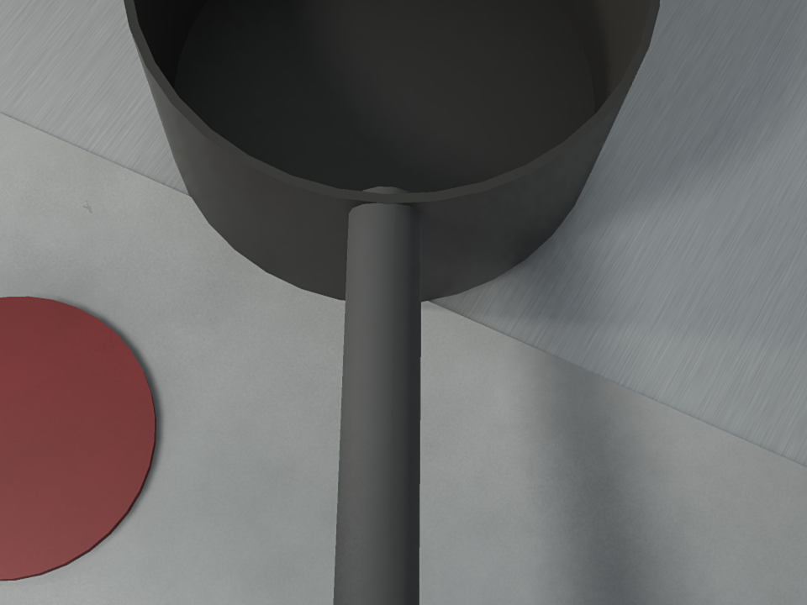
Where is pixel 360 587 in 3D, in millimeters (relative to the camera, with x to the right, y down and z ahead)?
(-11, 71, 337)

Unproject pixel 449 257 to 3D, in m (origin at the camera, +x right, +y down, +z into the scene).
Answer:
(0.015, -0.015, 0.447)

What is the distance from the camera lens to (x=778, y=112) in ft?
1.706

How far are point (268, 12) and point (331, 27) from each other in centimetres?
2.5

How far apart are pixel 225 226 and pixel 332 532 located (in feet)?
0.368

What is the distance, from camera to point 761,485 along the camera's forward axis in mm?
468

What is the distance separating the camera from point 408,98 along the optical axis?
0.510 m

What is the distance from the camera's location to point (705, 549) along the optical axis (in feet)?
1.510

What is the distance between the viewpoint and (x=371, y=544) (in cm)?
34.2

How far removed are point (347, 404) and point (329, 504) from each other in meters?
0.102

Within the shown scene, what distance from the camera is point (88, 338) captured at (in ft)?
1.551

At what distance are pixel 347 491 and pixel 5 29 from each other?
10.44 inches

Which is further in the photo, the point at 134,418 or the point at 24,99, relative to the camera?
the point at 24,99

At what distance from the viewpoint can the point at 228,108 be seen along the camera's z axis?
1.658 feet

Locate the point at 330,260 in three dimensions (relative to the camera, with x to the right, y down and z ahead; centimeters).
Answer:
(-2.4, -1.4, 44.9)

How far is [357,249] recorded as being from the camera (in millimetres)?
391

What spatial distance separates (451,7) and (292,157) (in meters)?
0.088

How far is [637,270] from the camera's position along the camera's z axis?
19.50 inches

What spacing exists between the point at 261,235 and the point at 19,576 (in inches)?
5.42

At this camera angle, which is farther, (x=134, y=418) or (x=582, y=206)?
(x=582, y=206)
